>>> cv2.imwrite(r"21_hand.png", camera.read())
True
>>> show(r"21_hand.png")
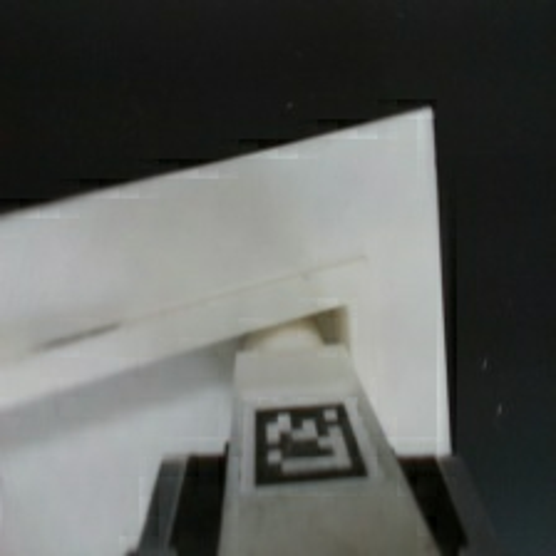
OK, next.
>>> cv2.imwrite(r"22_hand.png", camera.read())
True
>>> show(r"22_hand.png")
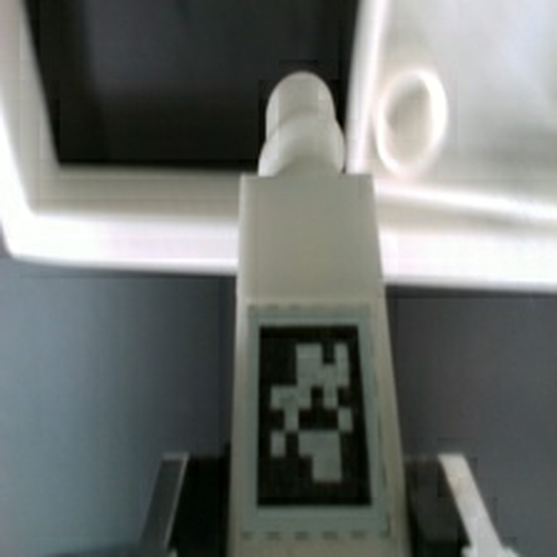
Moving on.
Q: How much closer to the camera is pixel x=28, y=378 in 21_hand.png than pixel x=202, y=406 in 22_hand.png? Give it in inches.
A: 8.6 inches
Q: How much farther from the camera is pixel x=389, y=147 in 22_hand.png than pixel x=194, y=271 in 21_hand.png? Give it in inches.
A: 3.9 inches
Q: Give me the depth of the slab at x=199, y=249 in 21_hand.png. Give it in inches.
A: 4.2 inches
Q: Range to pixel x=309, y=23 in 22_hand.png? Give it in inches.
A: 8.1 inches
